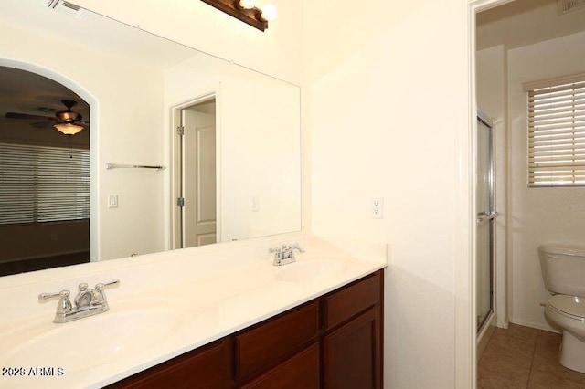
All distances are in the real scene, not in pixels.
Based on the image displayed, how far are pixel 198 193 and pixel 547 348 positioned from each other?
9.36ft

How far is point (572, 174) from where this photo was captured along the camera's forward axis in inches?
101

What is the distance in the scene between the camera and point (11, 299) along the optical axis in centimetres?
92

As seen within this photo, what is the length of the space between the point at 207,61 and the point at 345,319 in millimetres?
1373

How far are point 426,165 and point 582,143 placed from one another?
198cm

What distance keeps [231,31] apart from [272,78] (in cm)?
36

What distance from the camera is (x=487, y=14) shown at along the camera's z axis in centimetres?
223

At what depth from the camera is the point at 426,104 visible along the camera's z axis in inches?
61.6

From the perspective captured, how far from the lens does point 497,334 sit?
2.63 metres

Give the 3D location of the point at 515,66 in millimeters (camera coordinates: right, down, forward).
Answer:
(2026, -1164, 2787)

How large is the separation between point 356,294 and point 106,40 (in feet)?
4.85

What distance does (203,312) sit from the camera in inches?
39.6

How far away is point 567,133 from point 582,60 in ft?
1.93

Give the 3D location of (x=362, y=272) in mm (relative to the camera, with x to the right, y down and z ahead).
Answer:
(335, 374, 1472)

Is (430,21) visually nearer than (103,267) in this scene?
No

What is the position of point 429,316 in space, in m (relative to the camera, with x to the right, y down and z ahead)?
(0.69, 0.62, 1.55)

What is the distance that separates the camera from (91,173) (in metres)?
1.14

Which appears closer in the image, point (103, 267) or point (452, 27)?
point (103, 267)

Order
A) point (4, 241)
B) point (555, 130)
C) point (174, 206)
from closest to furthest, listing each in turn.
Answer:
point (4, 241) < point (174, 206) < point (555, 130)

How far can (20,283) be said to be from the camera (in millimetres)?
951

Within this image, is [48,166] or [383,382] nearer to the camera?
[48,166]

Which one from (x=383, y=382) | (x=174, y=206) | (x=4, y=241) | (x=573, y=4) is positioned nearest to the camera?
(x=4, y=241)

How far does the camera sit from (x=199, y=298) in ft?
3.83
